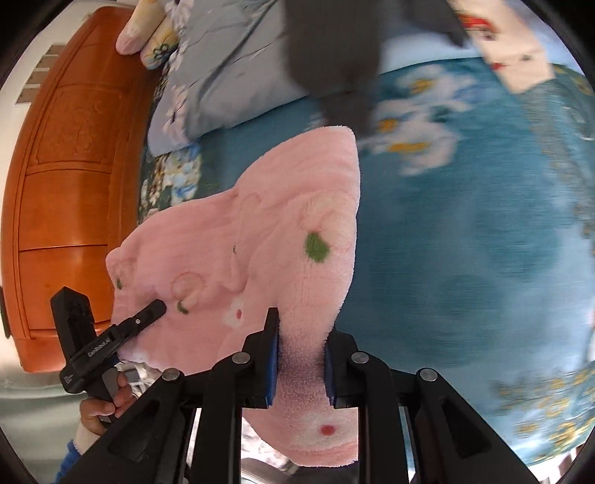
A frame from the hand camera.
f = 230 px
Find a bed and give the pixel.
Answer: (464, 260)
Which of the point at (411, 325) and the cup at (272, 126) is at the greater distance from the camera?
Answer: I can't see the cup here.
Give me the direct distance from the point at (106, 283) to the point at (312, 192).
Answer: 84.9 cm.
